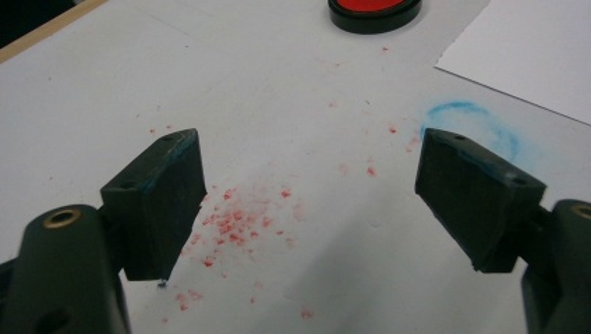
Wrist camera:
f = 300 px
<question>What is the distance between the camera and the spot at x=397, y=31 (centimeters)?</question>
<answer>~21.3 cm</answer>
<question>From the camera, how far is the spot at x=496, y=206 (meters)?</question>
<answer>~0.076 m</answer>
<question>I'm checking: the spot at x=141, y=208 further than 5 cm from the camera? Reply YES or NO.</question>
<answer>YES</answer>
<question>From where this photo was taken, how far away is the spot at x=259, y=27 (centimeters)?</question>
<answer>~25.0 cm</answer>
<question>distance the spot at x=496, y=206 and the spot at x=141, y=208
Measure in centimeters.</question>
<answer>~8.7 cm</answer>
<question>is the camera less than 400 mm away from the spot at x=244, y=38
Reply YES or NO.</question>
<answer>YES</answer>
